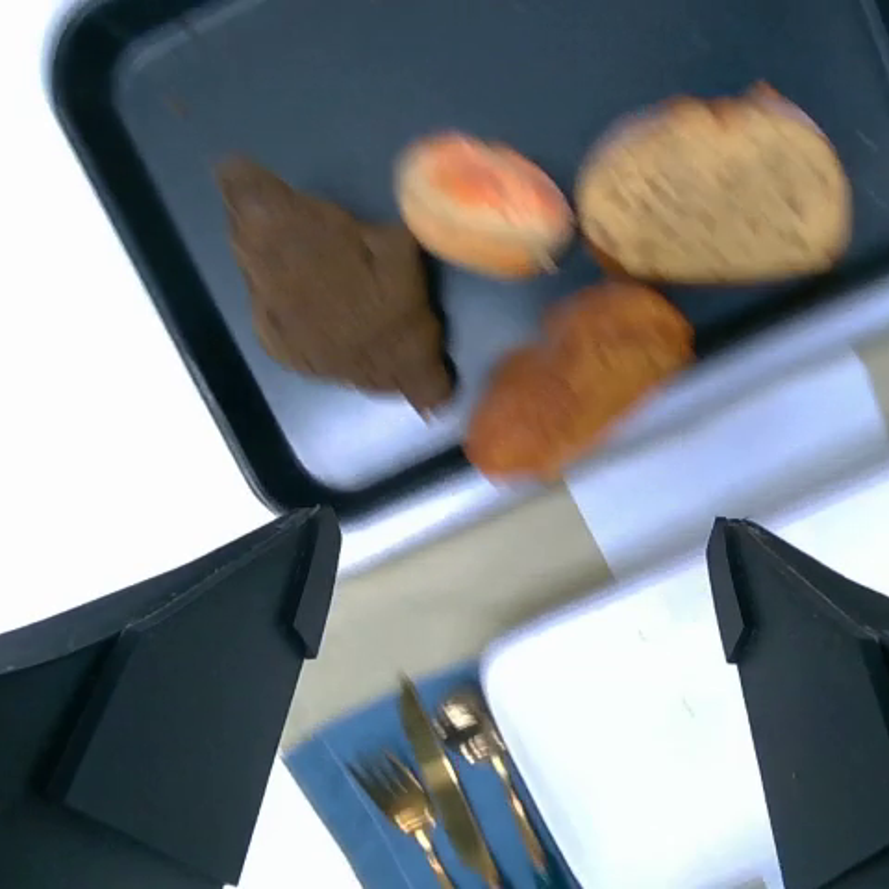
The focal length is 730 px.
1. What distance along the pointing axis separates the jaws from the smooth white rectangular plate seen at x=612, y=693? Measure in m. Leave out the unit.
0.046
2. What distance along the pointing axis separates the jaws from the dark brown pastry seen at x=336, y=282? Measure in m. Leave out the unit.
0.139
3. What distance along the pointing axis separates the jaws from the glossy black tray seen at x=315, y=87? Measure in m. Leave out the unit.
0.234
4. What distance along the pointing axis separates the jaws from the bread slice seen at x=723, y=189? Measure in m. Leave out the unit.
0.188
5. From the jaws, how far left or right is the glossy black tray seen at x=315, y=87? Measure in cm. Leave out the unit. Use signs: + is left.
9.6
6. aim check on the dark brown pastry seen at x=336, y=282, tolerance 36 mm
No
